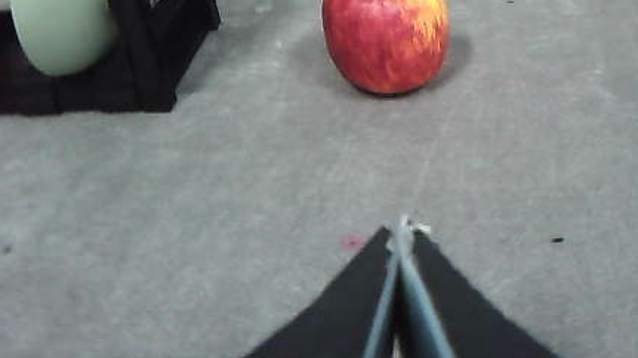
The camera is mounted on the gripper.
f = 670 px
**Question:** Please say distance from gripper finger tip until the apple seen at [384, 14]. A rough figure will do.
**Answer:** 248 millimetres.

